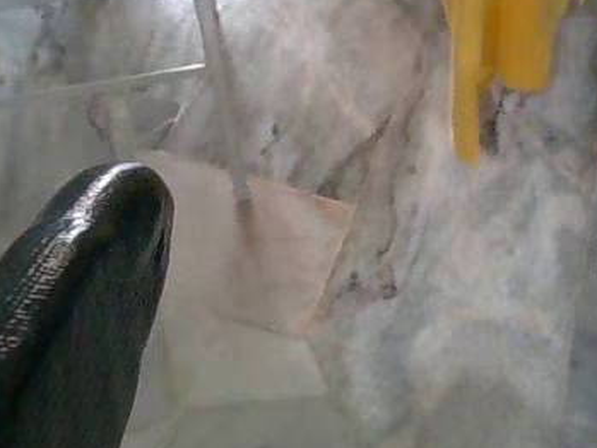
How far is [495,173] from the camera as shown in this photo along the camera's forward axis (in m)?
0.94

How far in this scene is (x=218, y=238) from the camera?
0.92m

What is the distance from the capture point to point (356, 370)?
2.692 ft

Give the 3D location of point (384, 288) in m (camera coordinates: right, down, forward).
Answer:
(0.106, 0.079, 0.867)

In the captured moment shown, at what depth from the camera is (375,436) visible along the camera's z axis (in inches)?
30.88

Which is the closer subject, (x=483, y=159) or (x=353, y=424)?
(x=353, y=424)

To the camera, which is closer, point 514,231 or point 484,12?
point 484,12

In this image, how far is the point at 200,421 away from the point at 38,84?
601 mm

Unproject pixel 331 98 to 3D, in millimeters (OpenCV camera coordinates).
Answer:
(48, -185, 1022)

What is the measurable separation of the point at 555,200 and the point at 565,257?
84 mm

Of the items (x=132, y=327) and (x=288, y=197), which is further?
(x=288, y=197)

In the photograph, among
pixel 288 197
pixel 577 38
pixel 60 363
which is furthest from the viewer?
pixel 577 38

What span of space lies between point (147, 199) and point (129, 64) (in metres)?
1.07

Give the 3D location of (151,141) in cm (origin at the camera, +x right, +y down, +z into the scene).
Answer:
(-20.9, -11.8, 100.4)

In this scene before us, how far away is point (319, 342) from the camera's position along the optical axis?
2.757 ft

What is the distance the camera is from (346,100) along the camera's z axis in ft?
3.34

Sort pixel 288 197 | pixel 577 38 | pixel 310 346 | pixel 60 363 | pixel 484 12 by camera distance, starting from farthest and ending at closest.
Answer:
pixel 577 38 → pixel 288 197 → pixel 310 346 → pixel 484 12 → pixel 60 363

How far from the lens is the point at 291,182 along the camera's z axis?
952 mm

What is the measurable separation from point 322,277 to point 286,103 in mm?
287

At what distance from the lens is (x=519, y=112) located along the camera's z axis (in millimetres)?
985

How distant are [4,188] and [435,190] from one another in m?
0.59

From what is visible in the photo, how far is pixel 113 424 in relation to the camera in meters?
0.08

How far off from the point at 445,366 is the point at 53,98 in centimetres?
66.1
